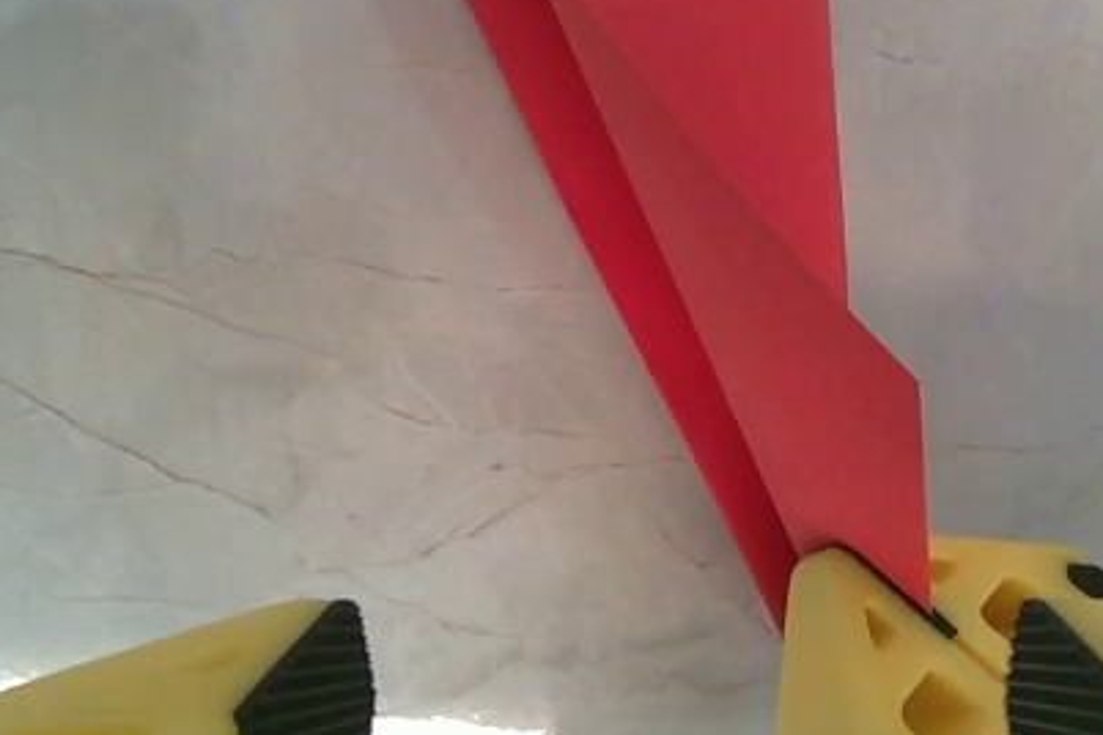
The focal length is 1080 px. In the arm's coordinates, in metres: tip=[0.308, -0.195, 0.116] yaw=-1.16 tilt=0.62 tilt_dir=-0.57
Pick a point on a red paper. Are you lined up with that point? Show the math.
Red paper: at (695, 135)
Going straight down, the gripper lands at: (378, 398)
Gap right in the image ≈ 0.054 m
Gap up in the image ≈ 0.042 m
Image right, in the arm's axes = (cos(yaw), sin(yaw)) = (cos(-1.16), sin(-1.16)) = (0.399, -0.917)
Image up, in the arm's axes = (-sin(yaw), cos(yaw)) = (0.917, 0.399)
Move = gap right × image right + gap up × image up = 0.054 × (0.399, -0.917) + 0.042 × (0.917, 0.399) = (0.060, -0.033) m
New position = tip + move = (0.308, -0.195) + (0.060, -0.033) = (0.368, -0.228) m
Distance to move = √(0.060² + (-0.033)²) = 0.068 m
Lined up (within 0.02 m)? 0.068 ≥ 0.02, so no
